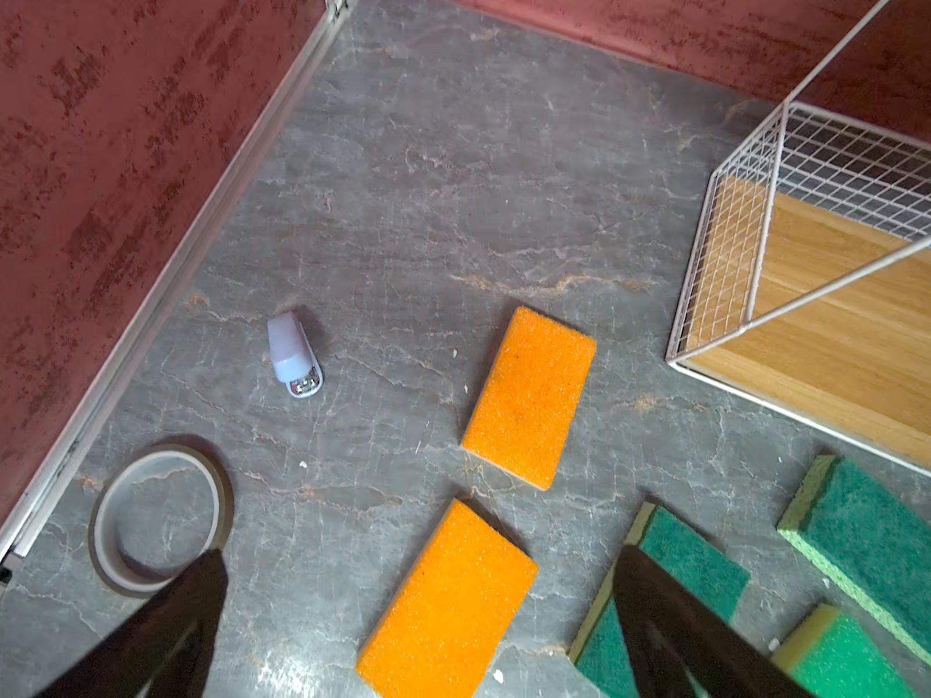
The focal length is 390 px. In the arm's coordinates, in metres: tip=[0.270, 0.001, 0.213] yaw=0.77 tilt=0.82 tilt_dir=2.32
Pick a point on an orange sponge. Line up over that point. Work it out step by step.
Orange sponge: pixel (429, 650)
Going straight down, the gripper lands at: (409, 525)
Error right in the image: about 0.012 m
Error up in the image: about -0.066 m
Image right, in the arm's axes = (cos(yaw), sin(yaw)) = (cos(0.77), sin(0.77)) = (0.718, 0.696)
Image up, in the arm's axes = (-sin(yaw), cos(yaw)) = (-0.696, 0.718)
Move = error right * image right + error up * image up = 0.012 * (0.718, 0.696) + (-0.066) * (-0.696, 0.718) = (0.055, -0.039) m
New position = tip + move = (0.270, 0.001) + (0.055, -0.039) = (0.325, -0.038) m
Length of the move = sqrt(0.055^2 + (-0.039)^2) = 0.067 m
Lined up to begin with (within 0.02 m)? 0.067 >= 0.02, so no
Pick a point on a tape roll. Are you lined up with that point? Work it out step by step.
Tape roll: pixel (123, 577)
Going straight down, the gripper lands at: (409, 525)
Error right in the image: about -0.192 m
Error up in the image: about -0.027 m
Image right, in the arm's axes = (cos(yaw), sin(yaw)) = (cos(0.77), sin(0.77)) = (0.718, 0.696)
Image up, in the arm's axes = (-sin(yaw), cos(yaw)) = (-0.696, 0.718)
Move = error right * image right + error up * image up = -0.192 * (0.718, 0.696) + (-0.027) * (-0.696, 0.718) = (-0.119, -0.153) m
New position = tip + move = (0.270, 0.001) + (-0.119, -0.153) = (0.151, -0.152) m
Length of the move = sqrt((-0.119)^2 + (-0.153)^2) = 0.194 m
Lined up (within 0.02 m)? 0.194 >= 0.02, so no
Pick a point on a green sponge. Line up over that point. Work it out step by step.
Green sponge: pixel (848, 524)
Going straight down, the gripper lands at: (409, 525)
Error right in the image: about 0.305 m
Error up in the image: about -0.002 m
Image right, in the arm's axes = (cos(yaw), sin(yaw)) = (cos(0.77), sin(0.77)) = (0.718, 0.696)
Image up, in the arm's axes = (-sin(yaw), cos(yaw)) = (-0.696, 0.718)
Move = error right * image right + error up * image up = 0.305 * (0.718, 0.696) + (-0.002) * (-0.696, 0.718) = (0.220, 0.211) m
New position = tip + move = (0.270, 0.001) + (0.220, 0.211) = (0.490, 0.212) m
Length of the move = sqrt(0.220^2 + 0.211^2) = 0.305 m
Lined up to begin with (within 0.02 m)? 0.305 >= 0.02, so no
